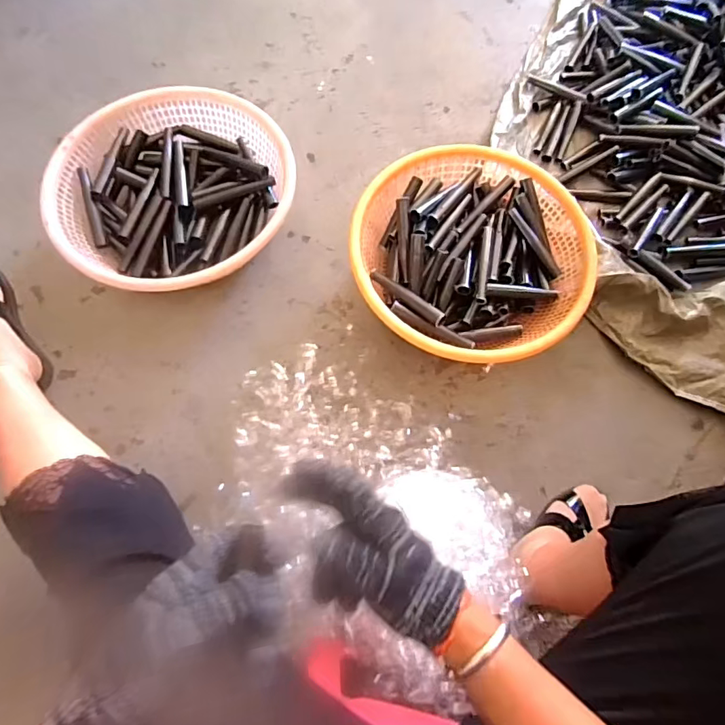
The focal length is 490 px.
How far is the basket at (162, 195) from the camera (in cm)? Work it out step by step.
Opposite edges: (40, 188), (295, 188)
Real size ≈ 46.0 cm
Apparent size = 295 - 40 = 255 px
Distance = focal length × real size / apparent size = 490 × 46.0 / 255 = 88.4 cm
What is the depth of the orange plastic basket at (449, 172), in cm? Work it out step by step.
Opposite edges: (347, 254), (598, 254)
Real size ≈ 44.5 cm
Apparent size = 598 - 347 = 251 px
Distance = focal length × real size / apparent size = 490 × 44.5 / 251 = 86.9 cm
